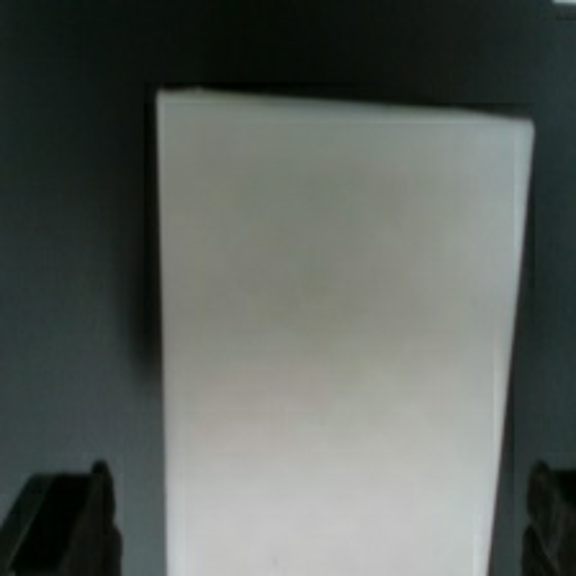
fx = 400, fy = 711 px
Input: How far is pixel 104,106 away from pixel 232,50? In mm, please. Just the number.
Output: 31
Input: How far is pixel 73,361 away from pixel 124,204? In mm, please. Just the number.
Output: 27
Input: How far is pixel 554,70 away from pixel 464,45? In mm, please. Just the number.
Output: 22
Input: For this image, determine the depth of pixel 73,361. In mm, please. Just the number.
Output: 103
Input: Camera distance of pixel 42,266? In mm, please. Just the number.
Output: 100
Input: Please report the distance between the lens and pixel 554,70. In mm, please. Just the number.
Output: 95
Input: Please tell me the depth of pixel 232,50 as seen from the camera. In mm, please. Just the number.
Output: 93
